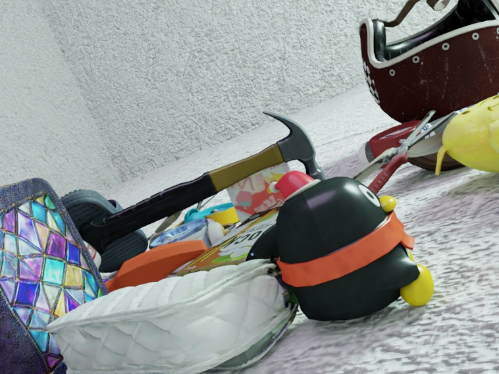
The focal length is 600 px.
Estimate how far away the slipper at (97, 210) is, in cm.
92.3
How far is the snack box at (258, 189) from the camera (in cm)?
85.8
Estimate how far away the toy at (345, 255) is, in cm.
45.2
